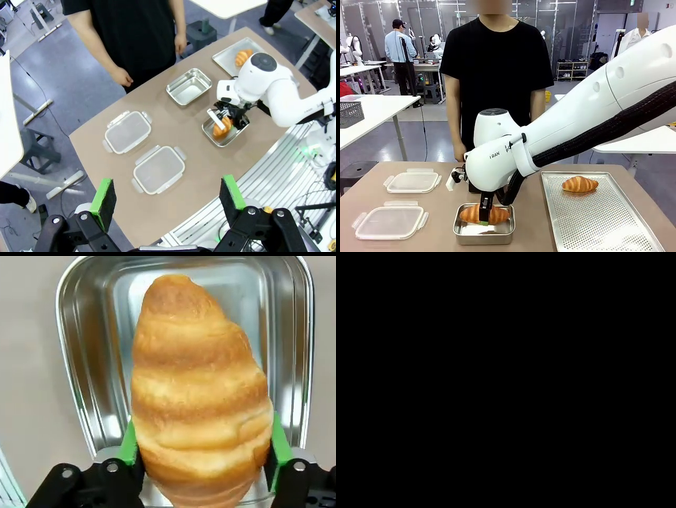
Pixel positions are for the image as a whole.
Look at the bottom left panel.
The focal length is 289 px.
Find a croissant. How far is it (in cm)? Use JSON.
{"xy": [197, 396], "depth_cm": 10.1}
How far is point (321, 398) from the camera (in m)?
0.21
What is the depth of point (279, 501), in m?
0.08
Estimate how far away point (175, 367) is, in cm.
10.2
